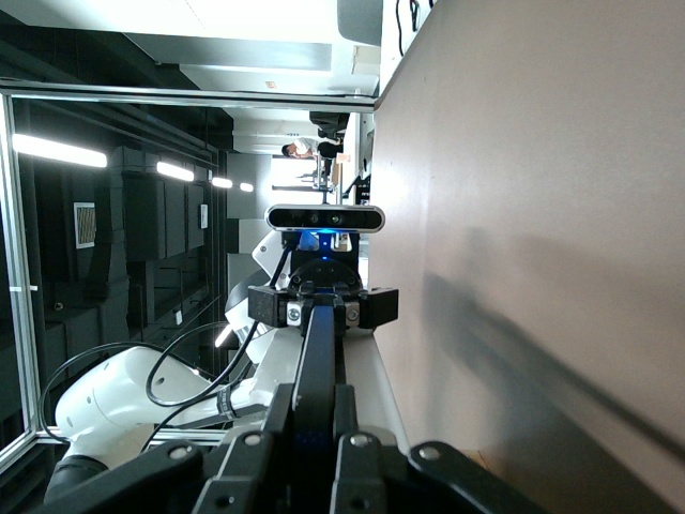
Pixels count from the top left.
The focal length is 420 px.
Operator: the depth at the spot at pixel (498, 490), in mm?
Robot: 97
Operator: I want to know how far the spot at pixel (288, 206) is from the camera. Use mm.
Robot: 351
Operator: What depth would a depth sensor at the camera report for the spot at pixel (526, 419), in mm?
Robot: 313
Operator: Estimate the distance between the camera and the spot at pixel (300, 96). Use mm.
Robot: 1273
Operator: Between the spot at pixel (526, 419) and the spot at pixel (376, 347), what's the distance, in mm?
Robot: 148
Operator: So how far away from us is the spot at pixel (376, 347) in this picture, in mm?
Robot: 256
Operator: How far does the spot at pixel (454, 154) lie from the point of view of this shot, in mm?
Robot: 507
